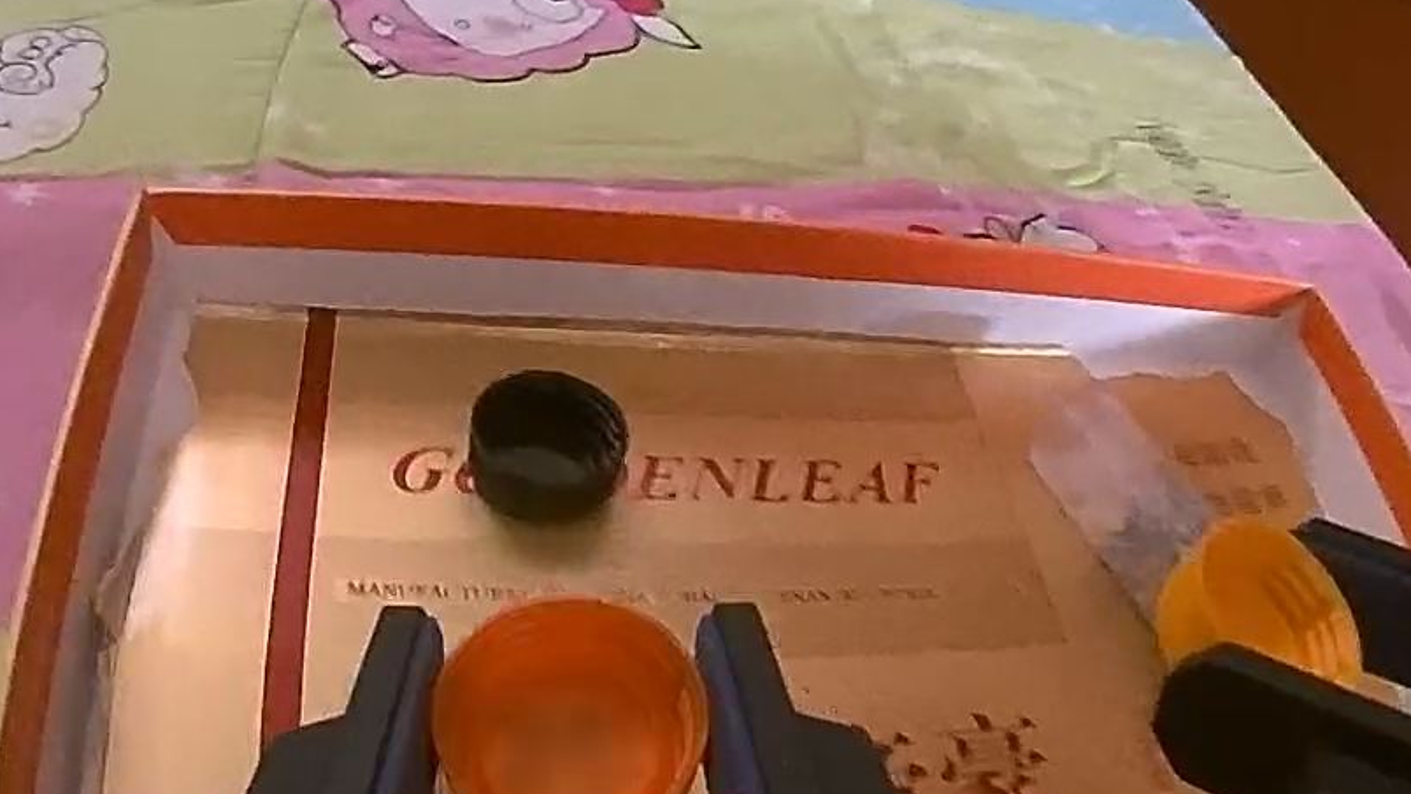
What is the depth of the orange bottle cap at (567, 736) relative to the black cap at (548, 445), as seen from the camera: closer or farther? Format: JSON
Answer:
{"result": "closer"}
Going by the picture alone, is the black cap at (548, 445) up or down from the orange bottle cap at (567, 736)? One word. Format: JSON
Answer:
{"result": "up"}
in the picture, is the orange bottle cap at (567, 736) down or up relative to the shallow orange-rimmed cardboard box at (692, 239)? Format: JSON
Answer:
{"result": "down"}
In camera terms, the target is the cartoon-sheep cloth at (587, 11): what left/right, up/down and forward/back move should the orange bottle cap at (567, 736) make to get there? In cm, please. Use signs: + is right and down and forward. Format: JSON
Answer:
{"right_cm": 0.5, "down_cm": -15.6, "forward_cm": 23.2}
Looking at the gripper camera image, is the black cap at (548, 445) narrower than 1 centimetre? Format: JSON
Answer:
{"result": false}
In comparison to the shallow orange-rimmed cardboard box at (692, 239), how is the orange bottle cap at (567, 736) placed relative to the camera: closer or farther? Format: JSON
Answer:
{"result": "closer"}
